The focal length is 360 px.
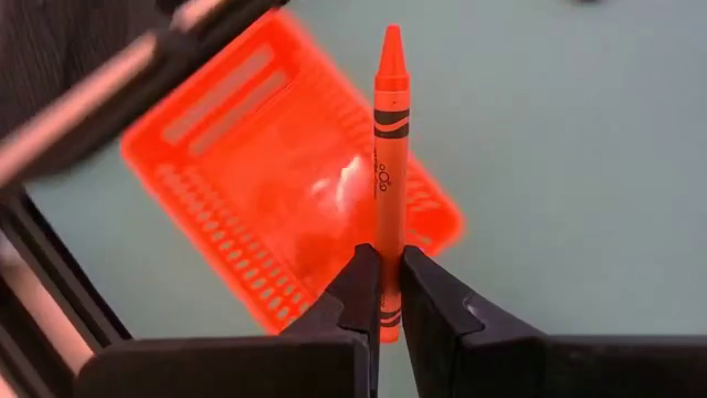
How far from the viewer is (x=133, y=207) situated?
271 millimetres

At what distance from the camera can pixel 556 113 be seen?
0.277m

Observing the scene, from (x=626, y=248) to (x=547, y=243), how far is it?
6.1 centimetres

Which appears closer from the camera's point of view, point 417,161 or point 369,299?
point 369,299

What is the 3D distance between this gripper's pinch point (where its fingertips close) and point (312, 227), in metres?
0.158

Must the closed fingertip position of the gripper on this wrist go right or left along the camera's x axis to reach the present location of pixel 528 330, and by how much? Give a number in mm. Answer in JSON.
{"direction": "right", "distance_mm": 19}

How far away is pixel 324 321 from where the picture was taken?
6.3 cm

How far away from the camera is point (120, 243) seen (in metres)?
0.269

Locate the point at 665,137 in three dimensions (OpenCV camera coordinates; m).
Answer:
(0.240, -0.050, 0.275)

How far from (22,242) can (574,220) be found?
1.371 feet

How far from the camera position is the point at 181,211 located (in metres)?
0.221

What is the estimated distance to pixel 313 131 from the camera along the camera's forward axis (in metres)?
0.265

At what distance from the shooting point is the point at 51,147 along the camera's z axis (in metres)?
0.271

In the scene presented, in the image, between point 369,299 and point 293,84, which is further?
point 293,84

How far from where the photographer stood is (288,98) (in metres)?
0.267

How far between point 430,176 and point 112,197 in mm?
244

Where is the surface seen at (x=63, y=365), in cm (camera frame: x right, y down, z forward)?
(-21.3, 11.8, 25.7)

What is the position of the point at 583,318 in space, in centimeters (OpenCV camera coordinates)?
(16.9, 8.7, 26.4)

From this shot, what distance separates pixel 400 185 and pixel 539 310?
231 millimetres

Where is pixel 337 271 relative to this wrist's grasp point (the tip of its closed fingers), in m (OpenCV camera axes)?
(-0.024, 0.030, 0.149)

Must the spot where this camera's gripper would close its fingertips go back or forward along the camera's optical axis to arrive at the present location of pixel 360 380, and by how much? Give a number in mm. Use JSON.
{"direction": "back", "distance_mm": 70}

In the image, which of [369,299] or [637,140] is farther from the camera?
[637,140]

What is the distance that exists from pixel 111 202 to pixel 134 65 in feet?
0.347

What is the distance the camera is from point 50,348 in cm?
25.9

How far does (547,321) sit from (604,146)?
141 millimetres
